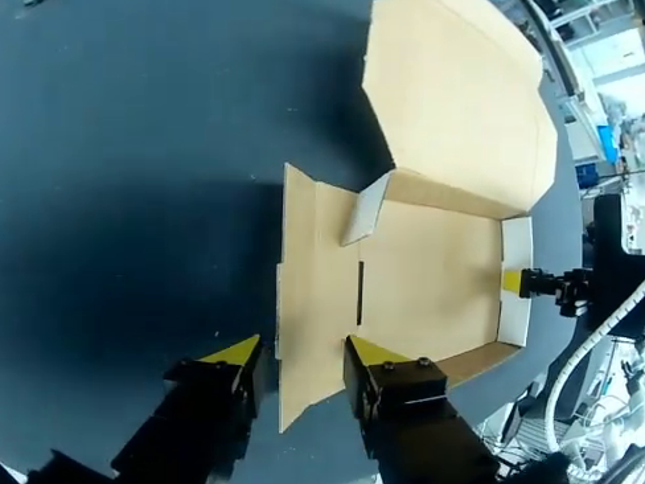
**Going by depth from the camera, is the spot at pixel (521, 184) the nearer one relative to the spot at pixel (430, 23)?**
No.

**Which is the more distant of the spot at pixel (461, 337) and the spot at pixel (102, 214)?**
The spot at pixel (461, 337).

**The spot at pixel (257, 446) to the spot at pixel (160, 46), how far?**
300 millimetres.

